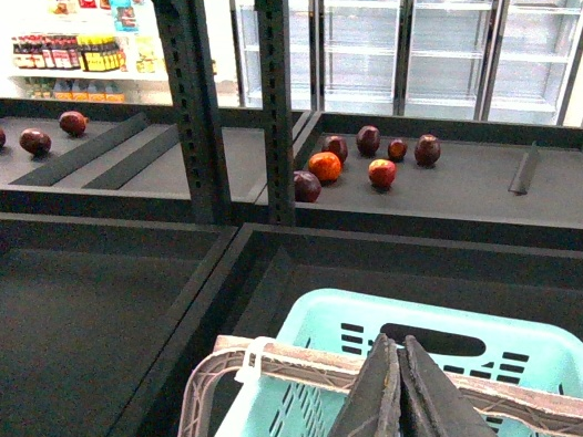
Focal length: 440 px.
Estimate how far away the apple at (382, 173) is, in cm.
117.9
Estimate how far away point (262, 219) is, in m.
0.93
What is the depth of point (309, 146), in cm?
139.0
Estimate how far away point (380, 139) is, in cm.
157.1
